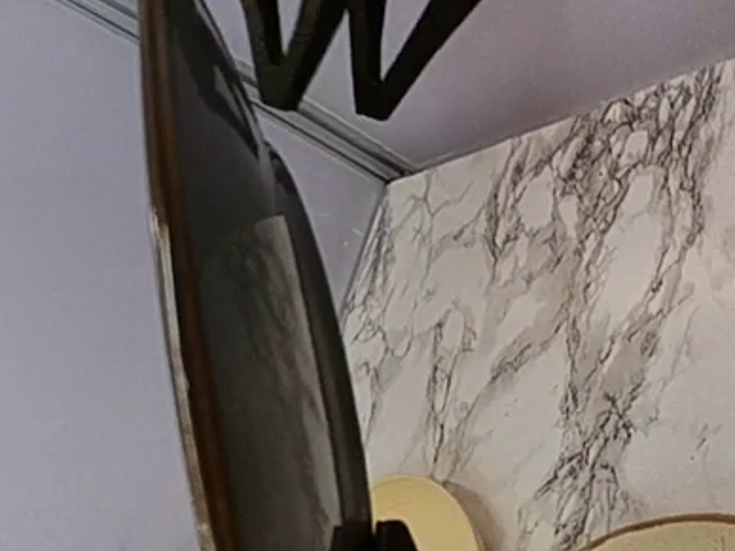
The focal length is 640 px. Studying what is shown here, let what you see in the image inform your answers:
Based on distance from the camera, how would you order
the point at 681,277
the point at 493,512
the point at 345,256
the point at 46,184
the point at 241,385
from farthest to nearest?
the point at 345,256 > the point at 46,184 > the point at 493,512 > the point at 681,277 > the point at 241,385

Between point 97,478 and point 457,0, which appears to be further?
point 97,478

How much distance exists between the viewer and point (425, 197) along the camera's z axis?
0.651 meters

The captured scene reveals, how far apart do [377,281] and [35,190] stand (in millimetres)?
363

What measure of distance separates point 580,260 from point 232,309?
1.322 feet

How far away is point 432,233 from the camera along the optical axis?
61.0 cm

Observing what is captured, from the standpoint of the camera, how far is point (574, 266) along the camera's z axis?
17.13 inches

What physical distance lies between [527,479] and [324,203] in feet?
1.425

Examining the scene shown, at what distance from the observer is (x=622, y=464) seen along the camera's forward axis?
0.334m

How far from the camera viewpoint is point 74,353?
58.3 centimetres

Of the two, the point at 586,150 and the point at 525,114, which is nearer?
the point at 586,150

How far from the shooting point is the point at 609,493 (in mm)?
333

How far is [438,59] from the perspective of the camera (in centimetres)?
55.4

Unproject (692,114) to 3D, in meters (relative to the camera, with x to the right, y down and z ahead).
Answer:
(0.224, -0.105, 0.390)

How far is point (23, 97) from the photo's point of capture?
569mm

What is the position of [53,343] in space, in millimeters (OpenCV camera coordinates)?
(-305, 72, 573)

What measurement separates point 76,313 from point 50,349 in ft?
0.149

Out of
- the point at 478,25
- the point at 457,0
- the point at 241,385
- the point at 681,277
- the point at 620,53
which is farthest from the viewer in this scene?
the point at 478,25

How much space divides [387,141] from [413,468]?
0.387 m

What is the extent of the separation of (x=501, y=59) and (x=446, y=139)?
0.161 m

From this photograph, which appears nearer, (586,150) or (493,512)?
(493,512)

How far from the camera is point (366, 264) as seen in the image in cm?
70.0

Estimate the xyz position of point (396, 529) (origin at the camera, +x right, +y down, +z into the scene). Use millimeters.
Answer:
(5, 39, 93)
